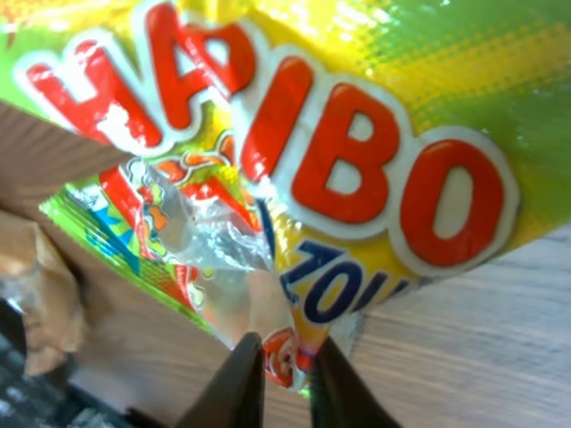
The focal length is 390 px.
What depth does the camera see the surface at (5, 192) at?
Roughly 30.6 centimeters.
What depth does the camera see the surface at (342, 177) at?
Roughly 9.9 centimeters.
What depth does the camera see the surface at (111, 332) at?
Roughly 38.1 centimeters.
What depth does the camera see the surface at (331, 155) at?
Roughly 9.9 centimeters.
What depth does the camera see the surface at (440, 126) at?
Roughly 9.7 centimeters.
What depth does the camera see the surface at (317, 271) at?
Roughly 9.8 centimeters.
